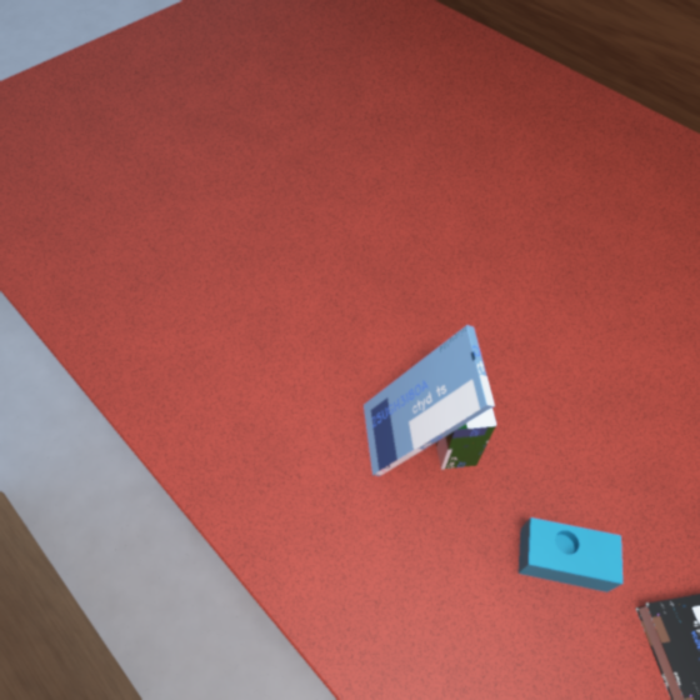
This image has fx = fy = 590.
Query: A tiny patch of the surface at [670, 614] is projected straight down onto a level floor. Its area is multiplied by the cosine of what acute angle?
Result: approximately 0°
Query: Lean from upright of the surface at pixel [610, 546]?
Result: approximately 90°
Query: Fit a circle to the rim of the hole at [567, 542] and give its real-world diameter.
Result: approximately 2 cm
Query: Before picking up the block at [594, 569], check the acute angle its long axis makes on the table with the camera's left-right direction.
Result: approximately 12°
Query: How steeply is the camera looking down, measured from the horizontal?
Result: approximately 58°
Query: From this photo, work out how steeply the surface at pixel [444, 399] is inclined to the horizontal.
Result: approximately 57°
